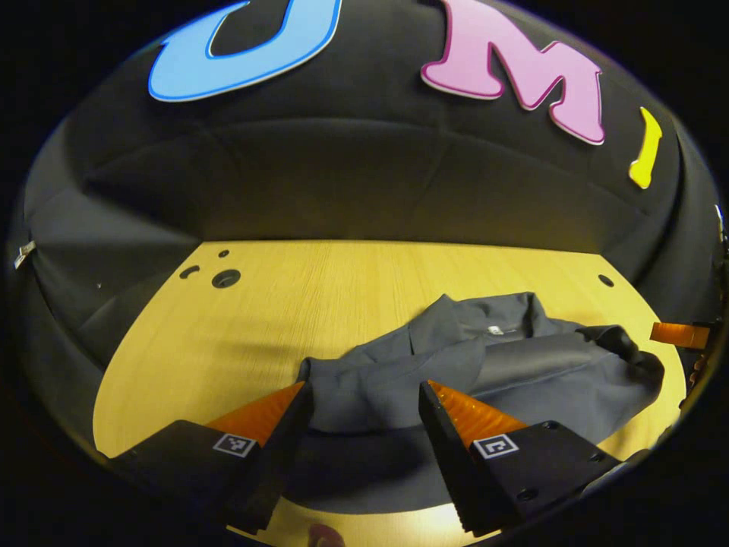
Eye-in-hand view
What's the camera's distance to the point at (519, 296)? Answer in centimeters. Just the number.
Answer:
31.5
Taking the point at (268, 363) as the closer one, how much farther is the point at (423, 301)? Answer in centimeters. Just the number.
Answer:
8.6
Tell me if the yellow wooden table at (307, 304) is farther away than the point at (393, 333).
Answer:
Yes
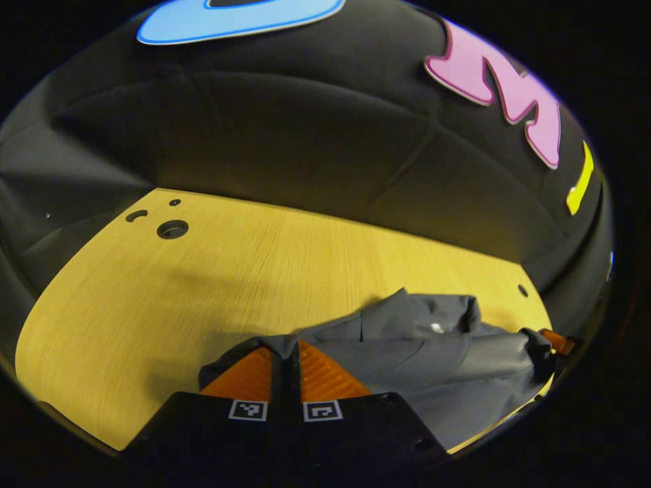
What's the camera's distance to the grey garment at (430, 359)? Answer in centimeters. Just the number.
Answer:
19.3
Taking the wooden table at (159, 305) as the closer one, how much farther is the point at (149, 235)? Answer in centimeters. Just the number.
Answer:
7.3
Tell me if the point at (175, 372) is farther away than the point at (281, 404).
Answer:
Yes
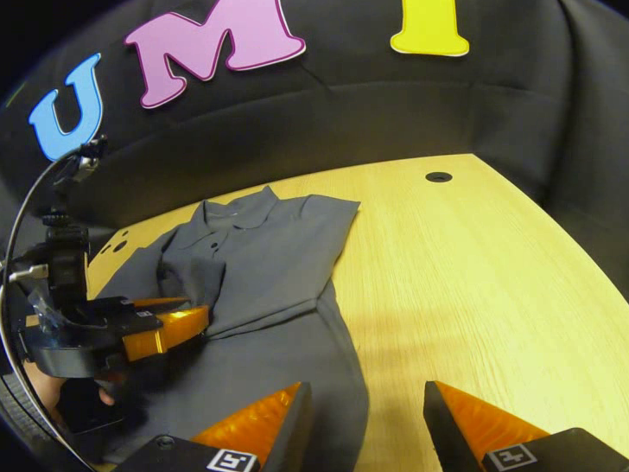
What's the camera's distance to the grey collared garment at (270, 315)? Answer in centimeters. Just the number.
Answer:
28.7
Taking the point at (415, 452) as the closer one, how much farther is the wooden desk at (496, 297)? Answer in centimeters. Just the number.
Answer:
9.5
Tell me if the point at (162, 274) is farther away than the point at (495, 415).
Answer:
Yes
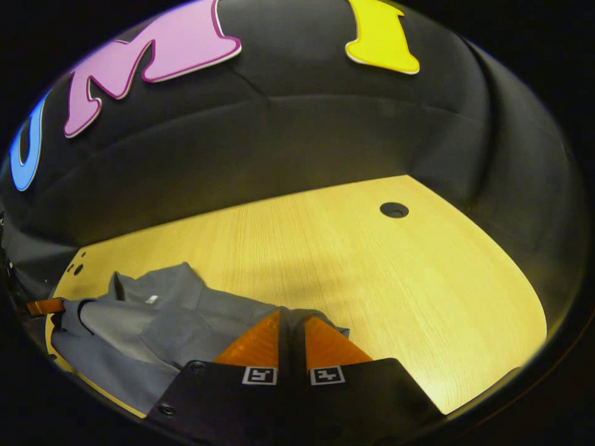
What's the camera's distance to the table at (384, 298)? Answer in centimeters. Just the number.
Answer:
18.5
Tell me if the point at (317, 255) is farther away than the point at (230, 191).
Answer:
No
